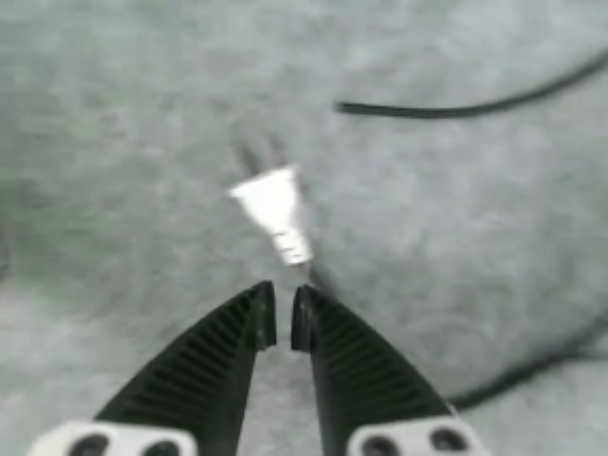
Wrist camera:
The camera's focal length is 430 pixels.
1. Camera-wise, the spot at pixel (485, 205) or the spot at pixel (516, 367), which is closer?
The spot at pixel (485, 205)
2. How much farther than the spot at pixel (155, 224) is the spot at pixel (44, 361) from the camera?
1.4 inches
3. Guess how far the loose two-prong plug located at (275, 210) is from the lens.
6.5 inches
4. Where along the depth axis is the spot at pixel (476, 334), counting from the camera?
8.0 inches
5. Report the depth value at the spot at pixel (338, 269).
7.5 inches
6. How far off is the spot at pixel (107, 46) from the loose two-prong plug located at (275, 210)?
3.3 inches
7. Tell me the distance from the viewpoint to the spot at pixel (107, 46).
6.1 inches
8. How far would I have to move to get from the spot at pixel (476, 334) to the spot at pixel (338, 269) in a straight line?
2.9 inches
